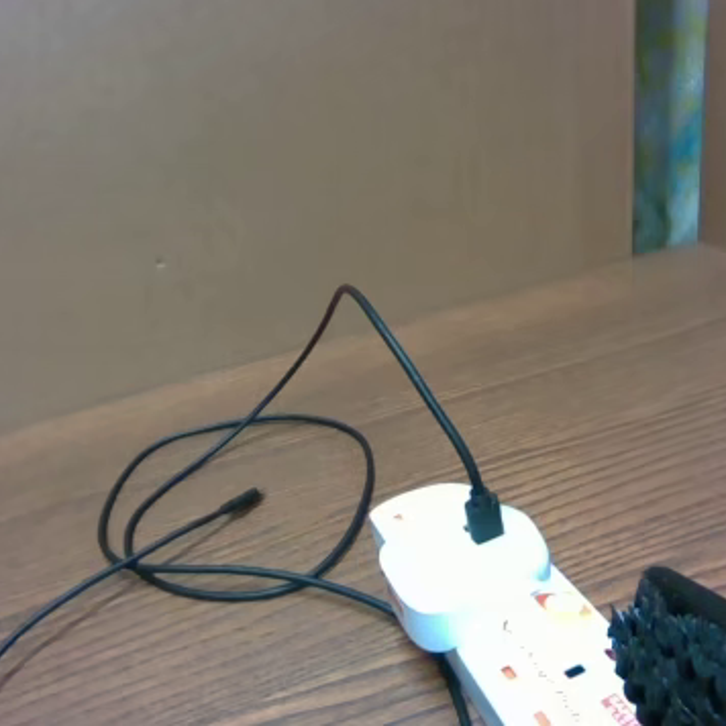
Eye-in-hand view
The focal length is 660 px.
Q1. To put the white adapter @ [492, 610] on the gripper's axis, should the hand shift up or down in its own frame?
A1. down

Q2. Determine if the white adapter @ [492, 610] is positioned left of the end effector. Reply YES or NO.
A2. NO.

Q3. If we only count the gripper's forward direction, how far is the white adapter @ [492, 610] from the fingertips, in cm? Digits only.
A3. 13.0

